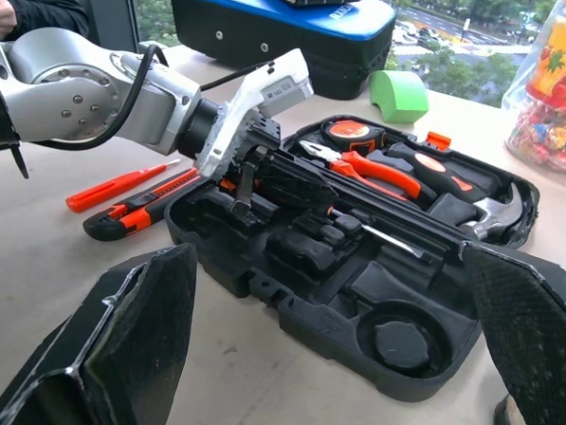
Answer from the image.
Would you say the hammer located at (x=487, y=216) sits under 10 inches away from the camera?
No

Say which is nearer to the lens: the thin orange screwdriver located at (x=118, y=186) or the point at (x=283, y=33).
The thin orange screwdriver located at (x=118, y=186)

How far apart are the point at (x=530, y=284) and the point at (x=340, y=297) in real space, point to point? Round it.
7 inches

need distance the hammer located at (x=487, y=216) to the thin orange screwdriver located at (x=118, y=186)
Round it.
13 inches

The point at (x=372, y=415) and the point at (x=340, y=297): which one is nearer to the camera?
The point at (x=372, y=415)

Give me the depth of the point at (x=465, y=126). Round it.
20 inches

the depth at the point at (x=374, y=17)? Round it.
22 inches

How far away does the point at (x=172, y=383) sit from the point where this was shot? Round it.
3 inches

